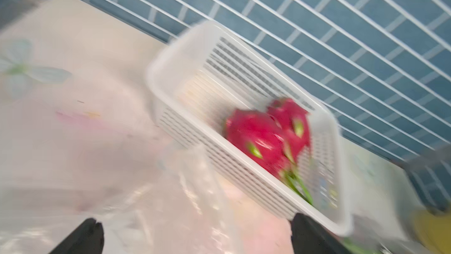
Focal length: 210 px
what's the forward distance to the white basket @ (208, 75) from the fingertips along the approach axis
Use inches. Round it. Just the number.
16
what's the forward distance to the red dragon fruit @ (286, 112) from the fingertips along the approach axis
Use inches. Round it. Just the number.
11
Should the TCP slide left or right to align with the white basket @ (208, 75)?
right
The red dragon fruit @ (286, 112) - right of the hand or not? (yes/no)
Yes.
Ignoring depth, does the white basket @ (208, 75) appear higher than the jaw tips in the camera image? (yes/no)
Yes.
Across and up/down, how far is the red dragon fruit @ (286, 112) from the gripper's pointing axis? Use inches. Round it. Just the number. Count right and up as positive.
6, -4
